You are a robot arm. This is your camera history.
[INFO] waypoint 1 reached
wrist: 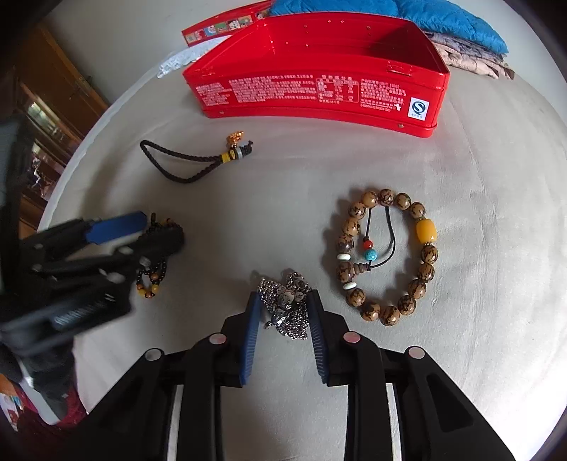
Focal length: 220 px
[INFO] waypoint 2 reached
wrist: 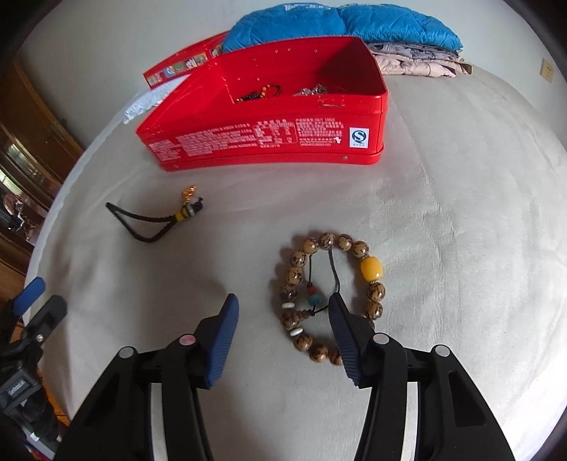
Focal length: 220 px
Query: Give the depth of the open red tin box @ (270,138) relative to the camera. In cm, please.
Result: Around 16.7 cm.
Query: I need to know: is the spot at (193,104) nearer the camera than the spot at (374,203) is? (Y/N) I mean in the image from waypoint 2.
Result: N
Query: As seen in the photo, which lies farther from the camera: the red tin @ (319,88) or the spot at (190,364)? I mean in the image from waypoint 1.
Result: I think the red tin @ (319,88).
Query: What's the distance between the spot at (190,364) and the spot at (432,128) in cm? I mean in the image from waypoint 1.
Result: I'd say 22.2 cm.
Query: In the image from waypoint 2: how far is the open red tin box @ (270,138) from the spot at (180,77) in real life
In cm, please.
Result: ~43.6 cm
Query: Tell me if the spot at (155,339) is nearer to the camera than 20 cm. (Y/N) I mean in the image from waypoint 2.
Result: Y
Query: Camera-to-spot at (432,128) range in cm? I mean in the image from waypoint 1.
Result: 13.3 cm.
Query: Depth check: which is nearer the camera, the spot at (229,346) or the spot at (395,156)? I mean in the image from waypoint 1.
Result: The spot at (229,346) is nearer the lens.
